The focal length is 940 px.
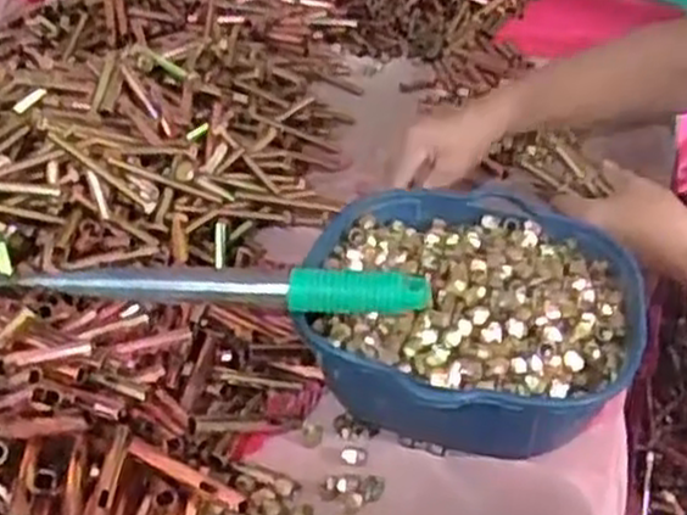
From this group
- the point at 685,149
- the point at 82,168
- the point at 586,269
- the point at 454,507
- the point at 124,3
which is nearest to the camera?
the point at 454,507

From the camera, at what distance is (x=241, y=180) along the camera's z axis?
0.850 m

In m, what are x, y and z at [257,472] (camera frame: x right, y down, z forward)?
(-0.053, 0.134, 0.593)

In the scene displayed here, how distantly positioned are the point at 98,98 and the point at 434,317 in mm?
418

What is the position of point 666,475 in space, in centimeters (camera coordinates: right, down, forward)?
(35.1, 23.7, 101.3)

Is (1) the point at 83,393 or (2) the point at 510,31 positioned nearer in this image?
(1) the point at 83,393

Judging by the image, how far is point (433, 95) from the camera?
1060 mm

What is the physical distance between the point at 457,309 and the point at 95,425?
0.234 m

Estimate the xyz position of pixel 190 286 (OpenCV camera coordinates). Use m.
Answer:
(-0.094, 0.018, 0.586)

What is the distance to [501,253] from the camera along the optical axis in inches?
26.14

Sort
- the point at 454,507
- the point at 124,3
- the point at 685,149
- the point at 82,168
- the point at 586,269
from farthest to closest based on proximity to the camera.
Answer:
the point at 685,149, the point at 124,3, the point at 82,168, the point at 586,269, the point at 454,507

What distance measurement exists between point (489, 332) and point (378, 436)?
0.100 m

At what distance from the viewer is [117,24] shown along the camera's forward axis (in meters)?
1.121

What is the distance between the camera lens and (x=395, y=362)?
583 mm

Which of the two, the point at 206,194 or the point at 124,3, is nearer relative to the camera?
the point at 206,194

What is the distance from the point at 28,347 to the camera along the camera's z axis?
586mm

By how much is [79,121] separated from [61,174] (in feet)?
0.255

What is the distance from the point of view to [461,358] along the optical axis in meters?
0.581

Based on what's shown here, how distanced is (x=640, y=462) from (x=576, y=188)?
440mm

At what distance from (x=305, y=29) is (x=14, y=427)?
75.4 centimetres

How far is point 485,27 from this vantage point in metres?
1.232

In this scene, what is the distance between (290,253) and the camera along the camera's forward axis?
2.835 ft

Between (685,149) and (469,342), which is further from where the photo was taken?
(685,149)
